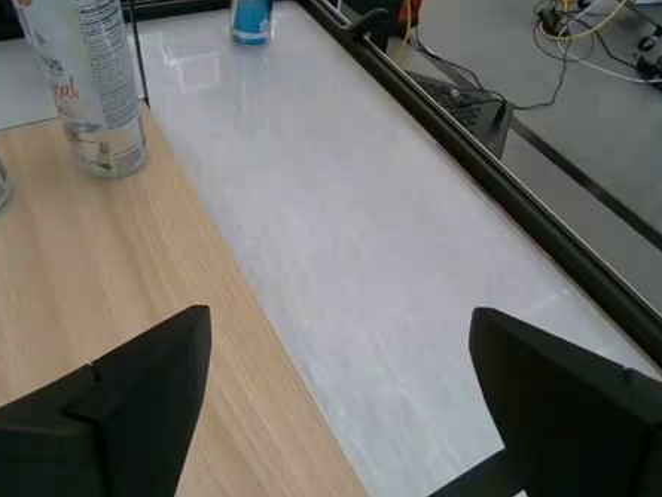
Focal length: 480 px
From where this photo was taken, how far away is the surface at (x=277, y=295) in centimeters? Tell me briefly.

Roughly 38.4cm from the viewpoint.

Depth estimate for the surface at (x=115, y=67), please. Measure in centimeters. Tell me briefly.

Close to 30.8cm.

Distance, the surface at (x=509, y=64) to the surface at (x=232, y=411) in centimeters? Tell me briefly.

Around 269.1cm, point to point.

